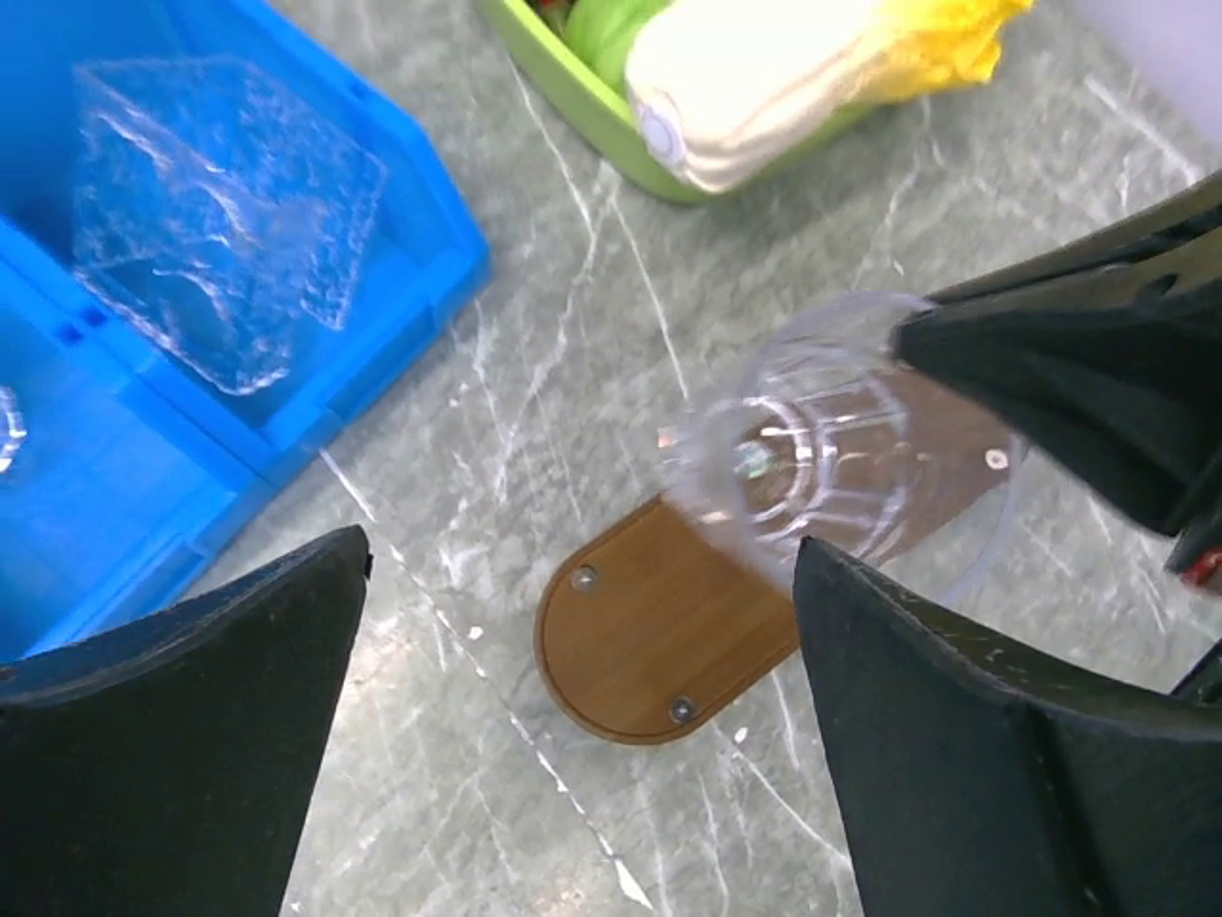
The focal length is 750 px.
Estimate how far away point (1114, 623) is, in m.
0.414
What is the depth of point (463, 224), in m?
0.354
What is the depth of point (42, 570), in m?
0.356
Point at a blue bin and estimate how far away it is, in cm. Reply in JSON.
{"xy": [405, 306], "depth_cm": 35.5}
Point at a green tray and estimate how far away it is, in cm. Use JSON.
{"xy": [600, 115], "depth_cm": 39.7}
